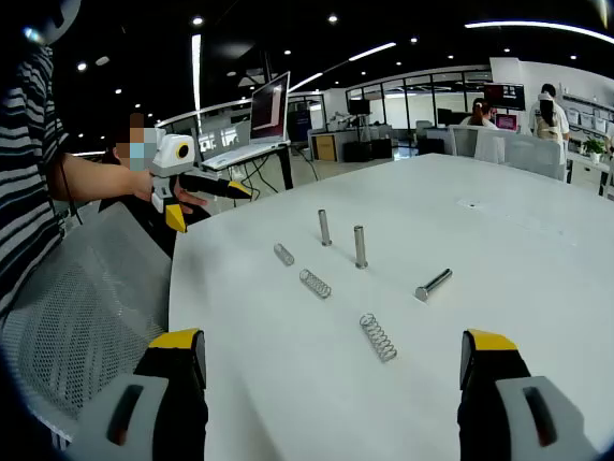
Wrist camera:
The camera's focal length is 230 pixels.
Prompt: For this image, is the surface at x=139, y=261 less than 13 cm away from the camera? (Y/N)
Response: N.

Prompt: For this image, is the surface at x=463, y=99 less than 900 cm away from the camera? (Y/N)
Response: Y.

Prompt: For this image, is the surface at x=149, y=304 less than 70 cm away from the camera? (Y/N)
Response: Y.

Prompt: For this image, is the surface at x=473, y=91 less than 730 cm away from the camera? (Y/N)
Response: Y.

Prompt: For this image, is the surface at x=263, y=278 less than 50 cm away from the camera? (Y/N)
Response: Y.

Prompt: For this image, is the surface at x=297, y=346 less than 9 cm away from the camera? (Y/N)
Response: N.

